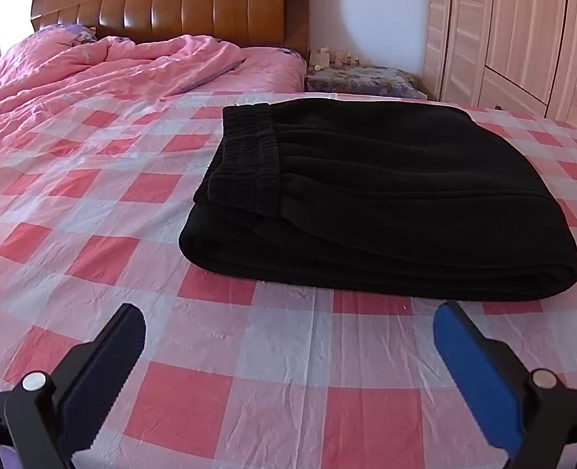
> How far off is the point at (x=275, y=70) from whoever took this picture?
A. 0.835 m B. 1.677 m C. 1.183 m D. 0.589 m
C
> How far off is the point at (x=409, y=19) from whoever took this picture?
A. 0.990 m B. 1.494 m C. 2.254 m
B
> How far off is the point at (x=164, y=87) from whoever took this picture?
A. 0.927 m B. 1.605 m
A
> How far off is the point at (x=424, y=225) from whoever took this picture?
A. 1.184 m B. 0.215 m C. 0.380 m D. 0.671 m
B
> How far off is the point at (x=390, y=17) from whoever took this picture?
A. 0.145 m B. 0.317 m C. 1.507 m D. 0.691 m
C
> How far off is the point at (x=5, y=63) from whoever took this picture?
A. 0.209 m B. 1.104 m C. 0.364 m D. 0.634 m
B
